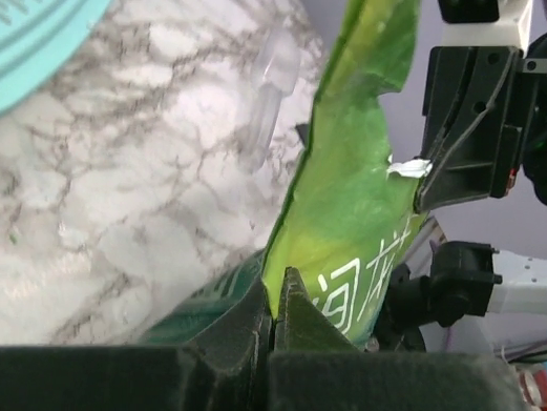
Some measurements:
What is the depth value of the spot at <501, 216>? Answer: 73cm
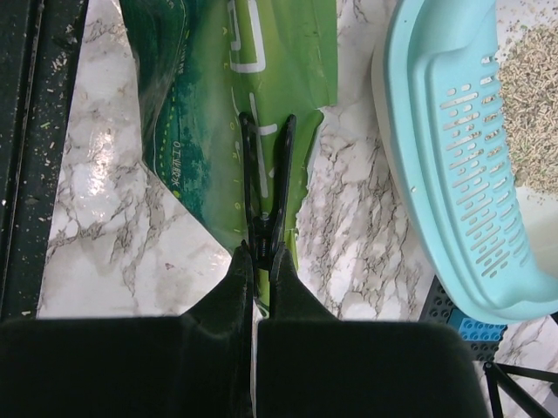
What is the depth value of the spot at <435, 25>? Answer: 21cm
